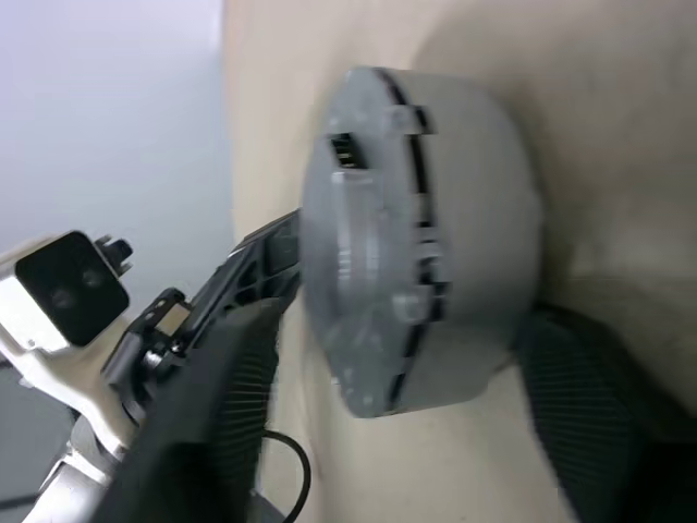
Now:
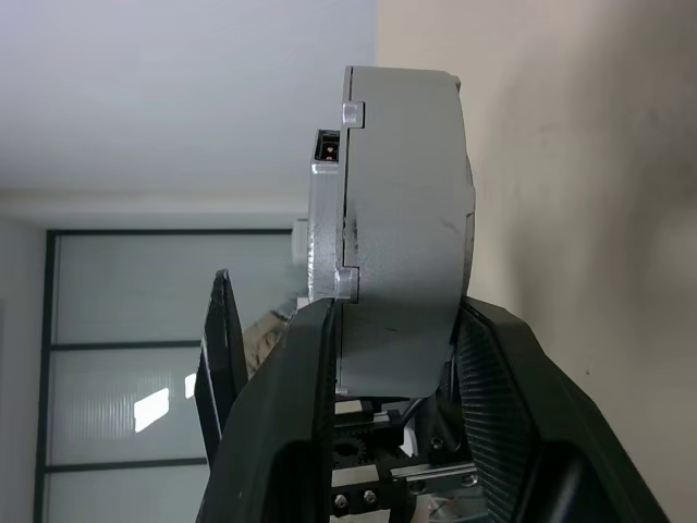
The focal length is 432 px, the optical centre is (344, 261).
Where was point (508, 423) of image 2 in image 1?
on the gripper
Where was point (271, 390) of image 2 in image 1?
on the gripper
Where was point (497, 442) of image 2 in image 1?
on the gripper
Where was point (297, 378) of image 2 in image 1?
on the gripper
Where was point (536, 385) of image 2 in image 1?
on the gripper
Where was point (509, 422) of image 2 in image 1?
on the gripper
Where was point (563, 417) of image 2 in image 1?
on the gripper
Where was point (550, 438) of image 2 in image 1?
on the gripper
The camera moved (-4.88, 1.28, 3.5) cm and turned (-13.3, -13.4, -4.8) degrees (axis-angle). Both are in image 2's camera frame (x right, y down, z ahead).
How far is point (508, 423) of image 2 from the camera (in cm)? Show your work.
Same point in image 1: it moves with the camera, so can't triangulate
Estimated depth ≈ 6.6 cm
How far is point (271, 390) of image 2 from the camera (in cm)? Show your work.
Same point in image 1: it moves with the camera, so can't triangulate
Estimated depth ≈ 6.5 cm
